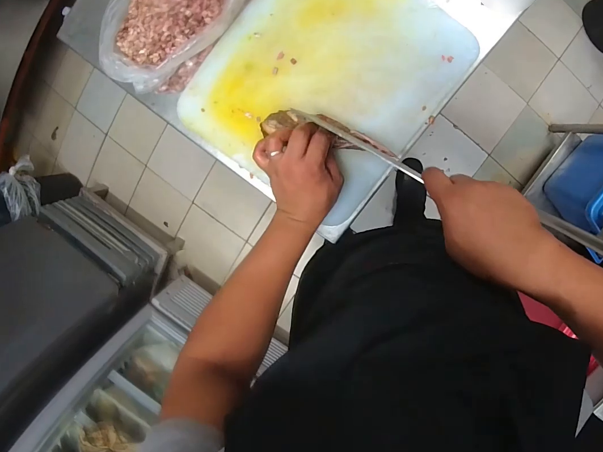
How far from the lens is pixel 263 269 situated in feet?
1.432

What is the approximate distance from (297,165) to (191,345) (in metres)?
0.253

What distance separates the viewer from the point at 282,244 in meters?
0.465

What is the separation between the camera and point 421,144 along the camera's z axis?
4.180ft

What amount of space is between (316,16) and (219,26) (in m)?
0.146

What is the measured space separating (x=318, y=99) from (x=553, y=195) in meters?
1.041

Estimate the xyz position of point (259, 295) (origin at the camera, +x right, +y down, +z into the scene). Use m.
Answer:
(-0.052, 0.082, 0.416)

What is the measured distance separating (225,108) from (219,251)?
113.2 centimetres

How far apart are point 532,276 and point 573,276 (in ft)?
0.138

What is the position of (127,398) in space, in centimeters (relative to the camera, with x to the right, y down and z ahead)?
(-53.7, 47.7, 84.1)

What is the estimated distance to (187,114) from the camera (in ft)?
1.722

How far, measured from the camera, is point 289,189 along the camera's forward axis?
45.6cm

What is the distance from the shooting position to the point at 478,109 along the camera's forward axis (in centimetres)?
121.1

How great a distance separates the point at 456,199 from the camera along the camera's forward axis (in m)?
0.307

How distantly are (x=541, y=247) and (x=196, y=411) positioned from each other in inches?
13.75

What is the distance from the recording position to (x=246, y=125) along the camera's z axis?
51.8 cm

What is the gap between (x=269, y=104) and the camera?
0.506m

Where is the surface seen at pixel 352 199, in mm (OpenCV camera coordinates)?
(78, -41, 529)
